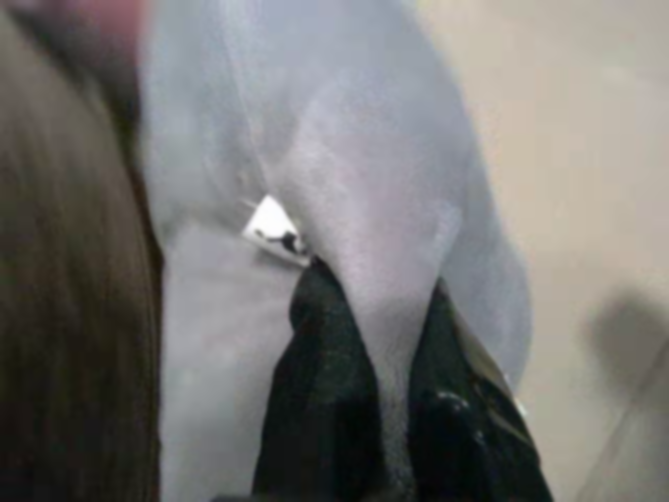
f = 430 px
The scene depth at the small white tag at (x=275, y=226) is 10.8 centimeters.
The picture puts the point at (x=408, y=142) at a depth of 9.3 centimeters.
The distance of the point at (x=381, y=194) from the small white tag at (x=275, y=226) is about 4.0 centimeters.
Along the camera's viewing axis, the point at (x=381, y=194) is 7.6 centimeters out.
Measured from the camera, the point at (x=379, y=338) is 6.4 centimeters away.
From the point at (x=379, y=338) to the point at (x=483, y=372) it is 1.6 centimeters.
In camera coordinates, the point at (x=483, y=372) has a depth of 6.3 centimeters.
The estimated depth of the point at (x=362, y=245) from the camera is 6.9 centimeters.
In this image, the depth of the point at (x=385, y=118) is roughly 9.5 centimeters.
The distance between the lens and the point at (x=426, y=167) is 9.2 centimeters.
